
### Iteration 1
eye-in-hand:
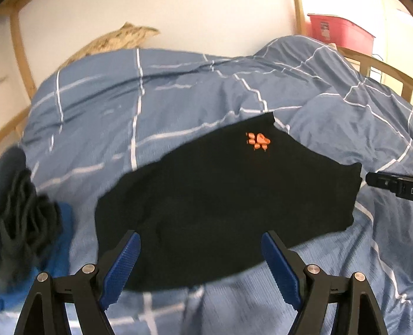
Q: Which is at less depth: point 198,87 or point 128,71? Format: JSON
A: {"answer": "point 198,87"}
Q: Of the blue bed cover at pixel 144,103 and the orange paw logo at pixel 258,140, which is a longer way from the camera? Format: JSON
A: {"answer": "blue bed cover"}
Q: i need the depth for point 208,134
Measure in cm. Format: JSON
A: {"answer_cm": 30}
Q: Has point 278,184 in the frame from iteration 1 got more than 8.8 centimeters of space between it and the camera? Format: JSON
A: {"answer": true}
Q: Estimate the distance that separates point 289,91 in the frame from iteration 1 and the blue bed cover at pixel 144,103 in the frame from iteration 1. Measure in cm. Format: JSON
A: {"answer_cm": 41}

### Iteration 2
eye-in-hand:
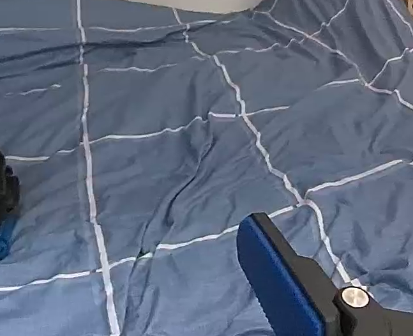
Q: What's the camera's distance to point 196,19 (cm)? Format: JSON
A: {"answer_cm": 119}
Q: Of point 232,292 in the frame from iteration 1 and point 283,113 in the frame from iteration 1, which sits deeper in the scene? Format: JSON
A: {"answer": "point 283,113 in the frame from iteration 1"}
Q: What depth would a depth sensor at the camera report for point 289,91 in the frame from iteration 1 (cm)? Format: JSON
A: {"answer_cm": 45}
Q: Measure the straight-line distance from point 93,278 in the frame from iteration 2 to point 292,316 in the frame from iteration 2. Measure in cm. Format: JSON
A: {"answer_cm": 37}
